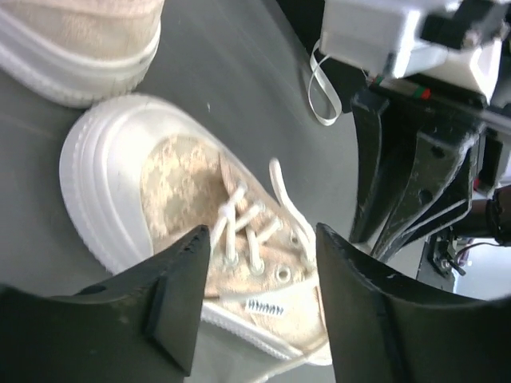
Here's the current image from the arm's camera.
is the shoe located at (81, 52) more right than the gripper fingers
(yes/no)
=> No.
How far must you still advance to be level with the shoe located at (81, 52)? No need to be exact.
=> Roughly 6 cm.
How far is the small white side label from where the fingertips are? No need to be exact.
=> Roughly 6 cm.
